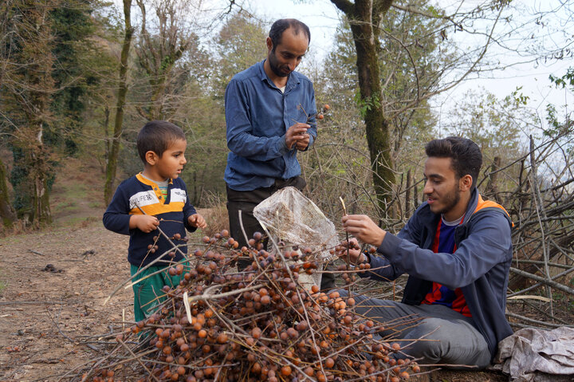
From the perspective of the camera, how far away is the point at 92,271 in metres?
6.99

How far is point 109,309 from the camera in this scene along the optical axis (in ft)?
15.5

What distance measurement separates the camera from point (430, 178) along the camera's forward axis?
2498 mm

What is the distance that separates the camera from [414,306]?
8.83 ft

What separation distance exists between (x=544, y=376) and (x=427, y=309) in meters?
0.70

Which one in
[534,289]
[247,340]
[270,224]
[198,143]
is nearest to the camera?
[247,340]

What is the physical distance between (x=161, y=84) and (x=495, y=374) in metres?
17.5

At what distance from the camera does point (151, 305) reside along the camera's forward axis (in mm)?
2701

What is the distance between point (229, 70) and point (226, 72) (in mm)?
307

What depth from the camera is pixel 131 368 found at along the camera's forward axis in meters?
1.80

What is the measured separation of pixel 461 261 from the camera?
2.15 m

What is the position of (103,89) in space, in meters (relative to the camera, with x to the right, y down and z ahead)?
(-8.08, -4.45, 17.59)

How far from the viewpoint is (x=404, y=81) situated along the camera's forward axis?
10.7m

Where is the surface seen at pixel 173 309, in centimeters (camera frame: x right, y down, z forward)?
(-50, 52, 176)

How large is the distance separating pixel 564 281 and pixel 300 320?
11.6 ft

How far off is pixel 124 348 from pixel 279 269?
84cm

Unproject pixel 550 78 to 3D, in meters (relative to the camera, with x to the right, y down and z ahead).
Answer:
(3.77, -1.61, 5.73)

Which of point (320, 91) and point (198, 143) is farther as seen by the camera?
point (198, 143)

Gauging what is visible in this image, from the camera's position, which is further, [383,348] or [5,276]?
[5,276]

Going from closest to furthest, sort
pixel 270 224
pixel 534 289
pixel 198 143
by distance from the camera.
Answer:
pixel 270 224
pixel 534 289
pixel 198 143

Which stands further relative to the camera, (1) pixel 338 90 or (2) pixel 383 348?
(1) pixel 338 90

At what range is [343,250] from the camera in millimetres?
1956

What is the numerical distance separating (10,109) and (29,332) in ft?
43.1
